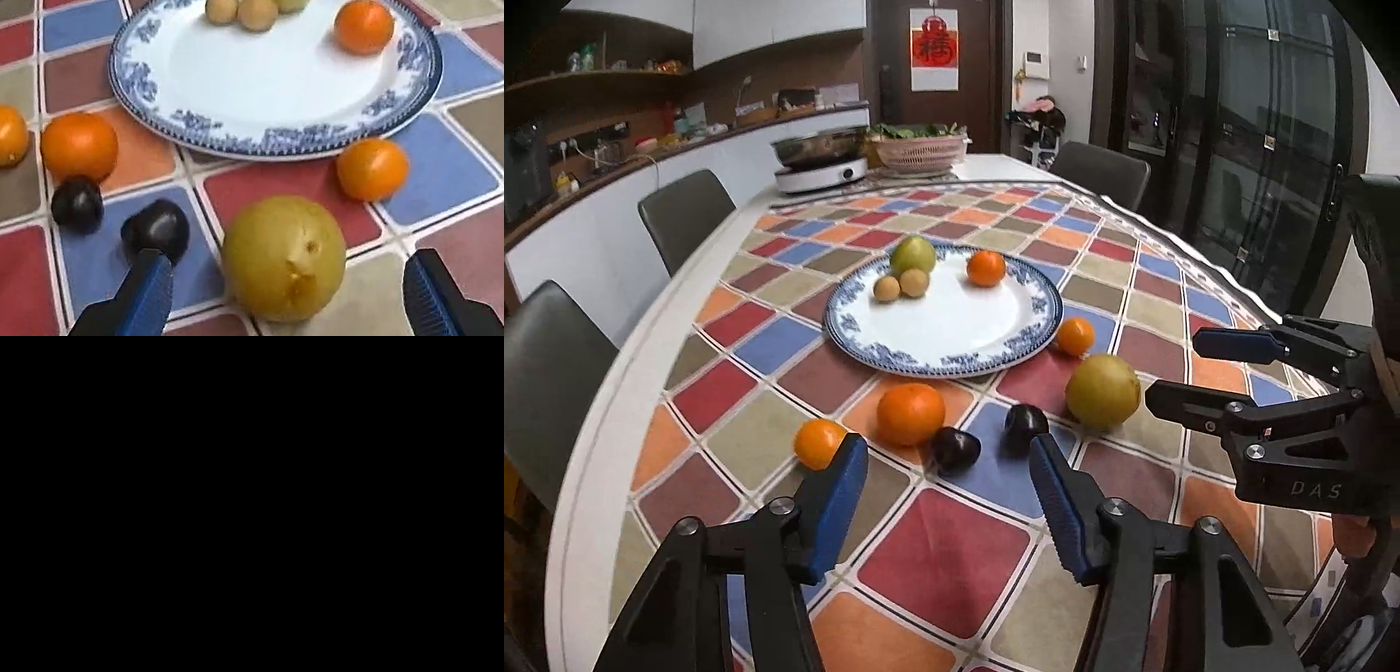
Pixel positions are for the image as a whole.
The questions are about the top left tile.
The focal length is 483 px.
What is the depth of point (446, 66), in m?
0.32
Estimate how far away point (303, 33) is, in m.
0.34
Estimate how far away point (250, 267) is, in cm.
16.7
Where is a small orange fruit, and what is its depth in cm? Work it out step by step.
Pixel: (372, 167)
Opposite edges: (337, 188), (405, 153)
Span in the image = √((405 - 337)² + (188 - 153)²) = 76 px
Actual span ≈ 3.6 cm
Depth = focal length · actual span / span in the image = 483 · 3.6 / 76 = 22.9 cm
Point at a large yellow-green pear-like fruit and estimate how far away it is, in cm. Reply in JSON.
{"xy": [285, 259], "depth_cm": 16.3}
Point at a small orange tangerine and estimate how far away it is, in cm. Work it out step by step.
Pixel: (363, 26)
Opposite edges: (332, 27), (393, 27)
Span in the image = 393 - 332 = 61 px
Actual span ≈ 4.1 cm
Depth = focal length · actual span / span in the image = 483 · 4.1 / 61 = 32.5 cm
